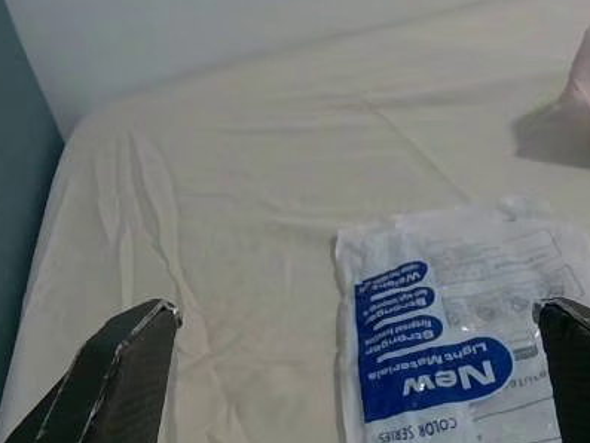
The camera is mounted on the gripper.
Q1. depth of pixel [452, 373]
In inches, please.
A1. Estimated at 13.9 in.

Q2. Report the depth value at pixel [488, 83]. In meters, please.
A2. Pixel [488, 83] sits about 0.667 m away.

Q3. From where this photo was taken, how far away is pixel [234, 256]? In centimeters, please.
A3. The camera is 51.6 cm from pixel [234, 256].

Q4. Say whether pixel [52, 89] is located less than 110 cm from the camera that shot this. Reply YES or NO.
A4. YES

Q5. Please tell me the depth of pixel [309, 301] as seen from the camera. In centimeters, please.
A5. Around 44.9 cm.

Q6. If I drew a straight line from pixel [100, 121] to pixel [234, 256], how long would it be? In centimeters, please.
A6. Around 37.2 cm, point to point.

